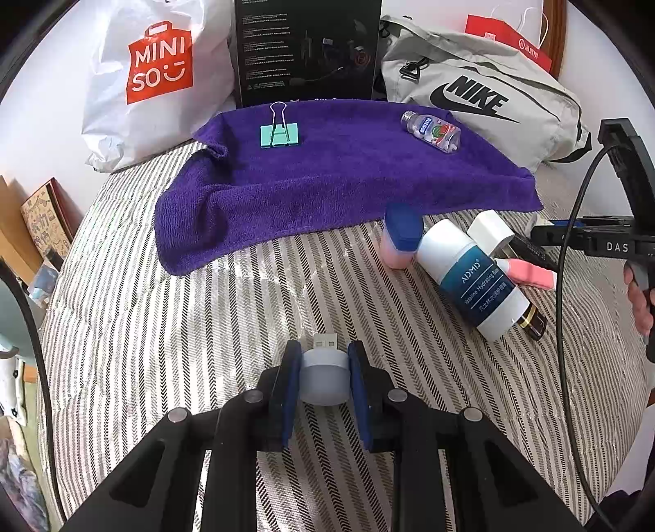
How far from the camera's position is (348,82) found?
0.972ft

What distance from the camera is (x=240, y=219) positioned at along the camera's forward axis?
0.15 m

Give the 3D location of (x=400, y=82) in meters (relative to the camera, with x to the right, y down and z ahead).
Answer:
(0.124, -0.327, 0.294)

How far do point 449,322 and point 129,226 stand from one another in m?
0.28

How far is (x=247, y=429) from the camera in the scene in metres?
0.06

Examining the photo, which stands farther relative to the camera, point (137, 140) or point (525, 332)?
point (137, 140)

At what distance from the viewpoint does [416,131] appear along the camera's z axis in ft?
0.87

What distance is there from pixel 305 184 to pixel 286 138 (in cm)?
13.3

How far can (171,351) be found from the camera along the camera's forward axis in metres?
0.12

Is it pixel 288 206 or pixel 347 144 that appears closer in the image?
pixel 288 206

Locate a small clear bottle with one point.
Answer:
(431, 131)

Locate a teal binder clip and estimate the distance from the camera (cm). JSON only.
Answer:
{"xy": [281, 133], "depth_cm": 23.6}

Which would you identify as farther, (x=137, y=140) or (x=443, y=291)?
(x=137, y=140)

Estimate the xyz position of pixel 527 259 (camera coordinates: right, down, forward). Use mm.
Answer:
(178, -22, 167)

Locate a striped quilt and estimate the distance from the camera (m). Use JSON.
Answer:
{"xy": [172, 339], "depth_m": 0.125}

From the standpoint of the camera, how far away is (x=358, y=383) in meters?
0.09

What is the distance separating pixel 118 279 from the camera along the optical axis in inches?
5.83

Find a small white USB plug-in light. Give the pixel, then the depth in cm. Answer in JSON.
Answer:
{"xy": [324, 378], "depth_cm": 9.9}

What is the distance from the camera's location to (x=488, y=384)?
0.11 meters

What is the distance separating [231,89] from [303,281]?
1.061 feet

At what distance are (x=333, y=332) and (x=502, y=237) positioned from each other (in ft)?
0.47
